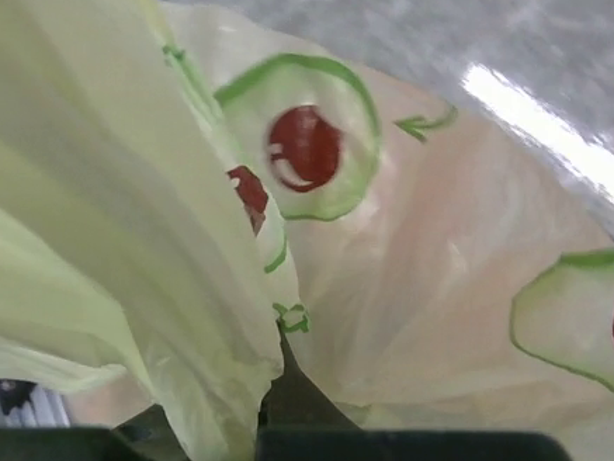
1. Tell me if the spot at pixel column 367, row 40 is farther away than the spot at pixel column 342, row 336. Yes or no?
Yes.
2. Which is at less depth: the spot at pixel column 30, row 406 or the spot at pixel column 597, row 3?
The spot at pixel column 597, row 3.
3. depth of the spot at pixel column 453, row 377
Roughly 208 millimetres.
